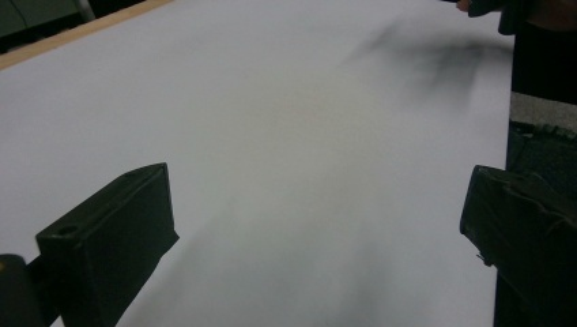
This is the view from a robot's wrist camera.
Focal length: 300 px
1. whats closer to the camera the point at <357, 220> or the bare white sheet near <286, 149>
the point at <357, 220>
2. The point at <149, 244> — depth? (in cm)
7.8cm
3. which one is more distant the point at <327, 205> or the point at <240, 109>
the point at <240, 109>
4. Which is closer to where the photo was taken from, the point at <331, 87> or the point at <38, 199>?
the point at <38, 199>
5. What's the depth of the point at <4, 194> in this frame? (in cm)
21.0cm
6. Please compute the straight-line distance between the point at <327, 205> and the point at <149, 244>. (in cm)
14.2cm
